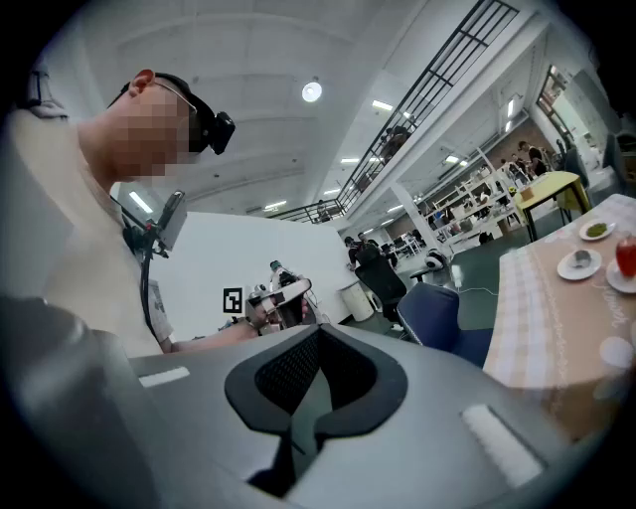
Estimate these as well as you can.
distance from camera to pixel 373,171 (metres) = 4.2
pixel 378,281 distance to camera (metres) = 1.5
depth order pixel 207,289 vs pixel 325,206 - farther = pixel 325,206
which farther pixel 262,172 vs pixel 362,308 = pixel 262,172
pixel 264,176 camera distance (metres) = 5.4
